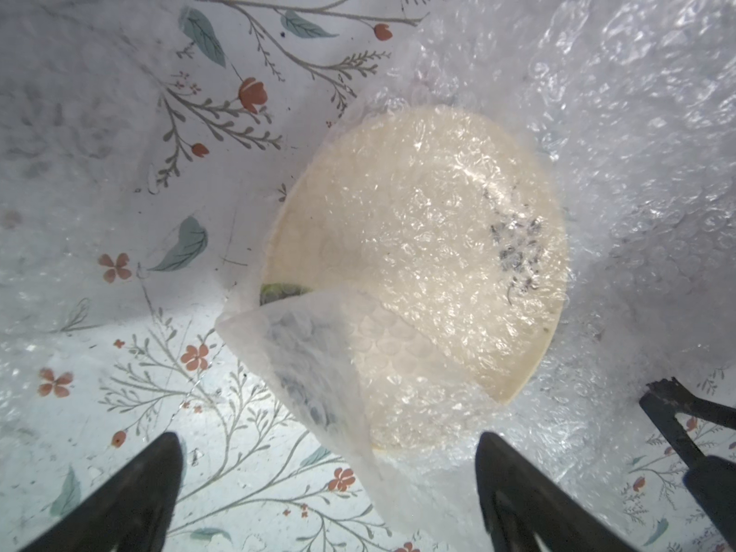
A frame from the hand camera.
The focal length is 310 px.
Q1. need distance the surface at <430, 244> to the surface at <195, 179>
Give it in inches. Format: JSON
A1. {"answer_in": 4.3}

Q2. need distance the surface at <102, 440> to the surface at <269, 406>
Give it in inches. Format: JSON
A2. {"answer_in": 3.0}

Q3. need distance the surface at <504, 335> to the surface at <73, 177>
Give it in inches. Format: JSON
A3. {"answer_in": 8.3}

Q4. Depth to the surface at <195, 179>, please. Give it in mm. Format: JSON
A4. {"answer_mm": 121}

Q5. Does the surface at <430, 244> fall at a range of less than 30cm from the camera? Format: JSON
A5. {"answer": true}

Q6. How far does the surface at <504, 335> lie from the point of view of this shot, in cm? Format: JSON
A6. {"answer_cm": 17.9}

